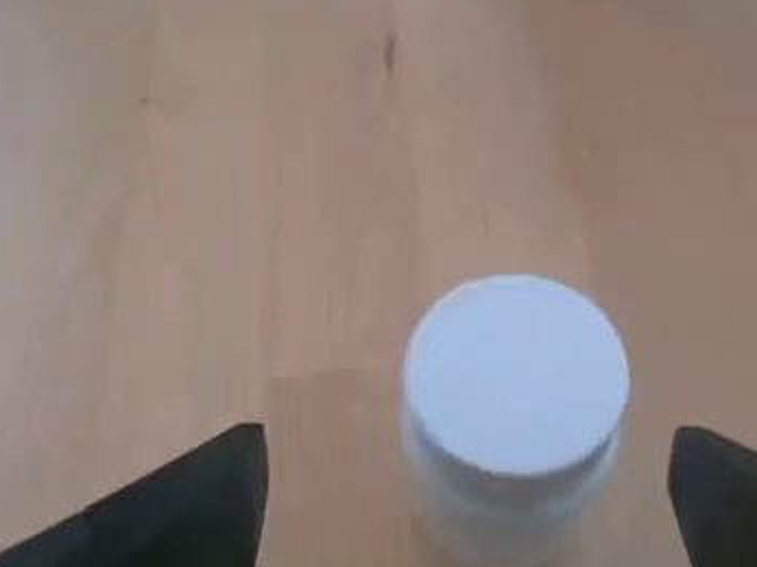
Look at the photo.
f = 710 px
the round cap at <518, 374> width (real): 3.5 cm
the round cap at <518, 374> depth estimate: 11.2 cm
